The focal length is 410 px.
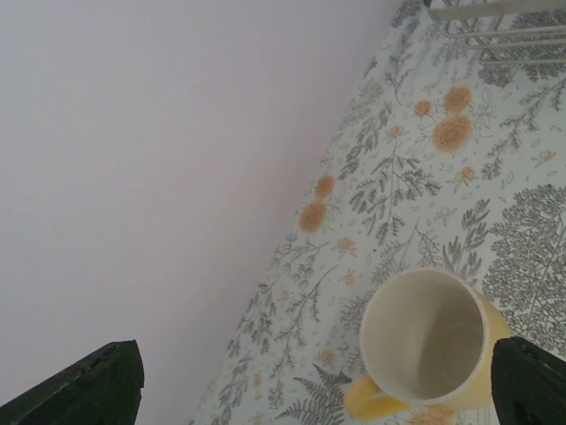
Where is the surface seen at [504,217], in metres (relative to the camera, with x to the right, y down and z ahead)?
(0.184, 0.004, 0.333)

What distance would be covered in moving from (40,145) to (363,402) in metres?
0.315

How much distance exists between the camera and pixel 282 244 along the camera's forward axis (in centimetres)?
51.2

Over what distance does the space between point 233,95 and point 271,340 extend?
0.268m

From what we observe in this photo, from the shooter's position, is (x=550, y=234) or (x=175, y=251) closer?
(x=550, y=234)

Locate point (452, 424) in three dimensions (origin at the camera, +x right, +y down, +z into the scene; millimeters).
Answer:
(126, 158, 298)

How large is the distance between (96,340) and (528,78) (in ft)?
1.576

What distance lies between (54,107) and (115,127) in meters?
0.049

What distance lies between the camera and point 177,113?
1.326ft

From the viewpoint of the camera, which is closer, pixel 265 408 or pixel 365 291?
pixel 365 291

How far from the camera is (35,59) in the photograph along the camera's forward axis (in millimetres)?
330

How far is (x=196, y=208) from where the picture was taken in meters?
0.440

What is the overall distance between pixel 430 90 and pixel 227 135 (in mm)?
227

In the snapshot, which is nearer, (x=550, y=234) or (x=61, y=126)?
(x=550, y=234)

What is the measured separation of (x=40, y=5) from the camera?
1.059ft

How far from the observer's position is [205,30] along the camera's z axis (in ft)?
1.316

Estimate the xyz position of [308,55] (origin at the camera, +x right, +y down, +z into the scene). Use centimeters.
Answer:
(3.0, -18.1, 47.7)

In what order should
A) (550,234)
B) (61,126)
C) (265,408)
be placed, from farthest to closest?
(265,408), (61,126), (550,234)

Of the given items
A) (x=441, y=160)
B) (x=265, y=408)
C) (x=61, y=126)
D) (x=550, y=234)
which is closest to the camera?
(x=550, y=234)

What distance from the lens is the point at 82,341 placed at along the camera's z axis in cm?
40.4

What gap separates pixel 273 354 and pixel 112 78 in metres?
0.314

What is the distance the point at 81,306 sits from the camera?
0.395 m

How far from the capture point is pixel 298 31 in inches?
18.19
